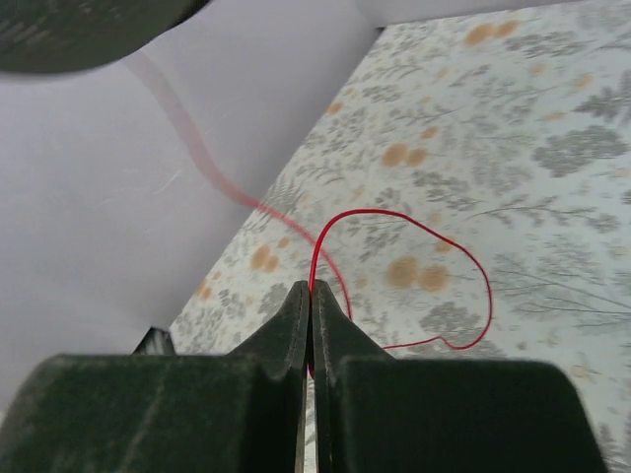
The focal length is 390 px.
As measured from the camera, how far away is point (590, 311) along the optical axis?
0.932 feet

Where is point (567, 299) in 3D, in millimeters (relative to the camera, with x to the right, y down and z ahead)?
(196, 45, 299)

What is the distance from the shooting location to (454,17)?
58.5 cm

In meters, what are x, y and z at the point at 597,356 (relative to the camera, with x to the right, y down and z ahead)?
(0.198, 0.081, 0.268)

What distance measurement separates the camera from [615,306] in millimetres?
275

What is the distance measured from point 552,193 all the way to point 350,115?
1.249 ft

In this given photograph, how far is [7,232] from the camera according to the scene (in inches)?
23.52

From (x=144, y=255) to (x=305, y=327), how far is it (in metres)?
0.692

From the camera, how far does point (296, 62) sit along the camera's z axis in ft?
2.355

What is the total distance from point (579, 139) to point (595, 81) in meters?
0.069

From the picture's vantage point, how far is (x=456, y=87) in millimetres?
503

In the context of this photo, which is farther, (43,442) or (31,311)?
(31,311)

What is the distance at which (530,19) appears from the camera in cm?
47.1

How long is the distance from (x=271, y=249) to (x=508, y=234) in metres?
0.362

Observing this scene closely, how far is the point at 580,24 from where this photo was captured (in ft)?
1.367

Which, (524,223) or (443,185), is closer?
(524,223)

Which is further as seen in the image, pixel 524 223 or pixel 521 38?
pixel 521 38

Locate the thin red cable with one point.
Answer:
(414, 222)
